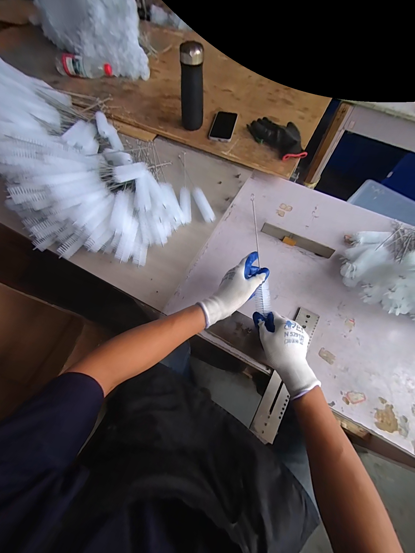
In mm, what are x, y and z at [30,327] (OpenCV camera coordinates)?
(-947, 280, 1096)

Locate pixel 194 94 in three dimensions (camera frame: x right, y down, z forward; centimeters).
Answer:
(-4.3, -57.0, 71.1)

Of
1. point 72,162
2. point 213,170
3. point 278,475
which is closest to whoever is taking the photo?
point 278,475

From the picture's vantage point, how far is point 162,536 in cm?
18.3

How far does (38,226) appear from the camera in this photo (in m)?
0.53

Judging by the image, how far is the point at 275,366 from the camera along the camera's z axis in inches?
14.71

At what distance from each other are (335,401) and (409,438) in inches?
5.91

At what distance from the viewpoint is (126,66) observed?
952 millimetres

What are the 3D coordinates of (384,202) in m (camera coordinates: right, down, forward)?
(1.132, -0.464, 1.445)

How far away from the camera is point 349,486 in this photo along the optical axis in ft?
0.89

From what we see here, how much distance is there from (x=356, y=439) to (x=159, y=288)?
1162mm

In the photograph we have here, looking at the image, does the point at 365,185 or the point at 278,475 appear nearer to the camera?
the point at 278,475

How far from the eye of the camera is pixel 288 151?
27.95 inches

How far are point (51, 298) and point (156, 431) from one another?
3.995 feet

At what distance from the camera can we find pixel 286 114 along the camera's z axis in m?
0.86

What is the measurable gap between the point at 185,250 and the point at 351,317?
0.45 m

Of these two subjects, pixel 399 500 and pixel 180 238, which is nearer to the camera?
pixel 180 238

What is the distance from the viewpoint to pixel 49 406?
0.23m

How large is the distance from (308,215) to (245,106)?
546mm

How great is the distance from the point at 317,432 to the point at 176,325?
273 millimetres

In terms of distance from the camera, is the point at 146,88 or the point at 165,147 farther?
the point at 146,88

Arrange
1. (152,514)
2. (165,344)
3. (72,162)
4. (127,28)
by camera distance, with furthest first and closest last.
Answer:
(127,28), (72,162), (165,344), (152,514)

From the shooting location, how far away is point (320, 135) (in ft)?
3.89
